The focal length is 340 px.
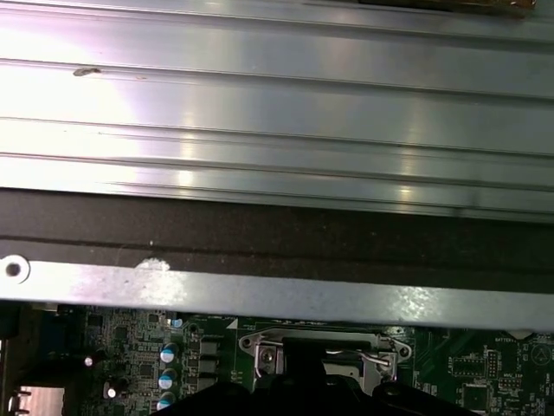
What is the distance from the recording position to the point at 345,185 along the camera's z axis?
0.241 m

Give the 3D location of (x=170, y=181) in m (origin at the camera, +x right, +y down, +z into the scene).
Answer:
(-0.075, -0.022, 0.241)

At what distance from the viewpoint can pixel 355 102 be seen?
23.5 centimetres

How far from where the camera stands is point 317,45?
0.768 ft

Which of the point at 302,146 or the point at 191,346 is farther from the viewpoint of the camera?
the point at 302,146

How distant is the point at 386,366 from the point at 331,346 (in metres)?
0.034

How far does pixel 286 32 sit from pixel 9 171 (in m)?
0.215

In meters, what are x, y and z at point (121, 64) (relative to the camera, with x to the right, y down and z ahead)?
(-0.106, -0.101, 0.231)

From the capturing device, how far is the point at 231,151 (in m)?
0.239

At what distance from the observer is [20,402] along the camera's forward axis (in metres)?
0.170

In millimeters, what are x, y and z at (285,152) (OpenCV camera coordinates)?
(6, -42, 239)

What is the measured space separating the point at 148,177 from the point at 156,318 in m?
0.098

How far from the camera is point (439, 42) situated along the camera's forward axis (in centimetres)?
23.6

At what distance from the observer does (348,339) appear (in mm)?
202

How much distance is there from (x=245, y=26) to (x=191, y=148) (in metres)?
0.091

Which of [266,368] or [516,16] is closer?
[266,368]

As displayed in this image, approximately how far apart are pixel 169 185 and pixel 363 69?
6.20 inches

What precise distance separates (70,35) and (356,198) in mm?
225

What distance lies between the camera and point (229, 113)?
0.235m

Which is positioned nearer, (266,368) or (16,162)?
(266,368)

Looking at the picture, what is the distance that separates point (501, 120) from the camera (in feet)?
0.774
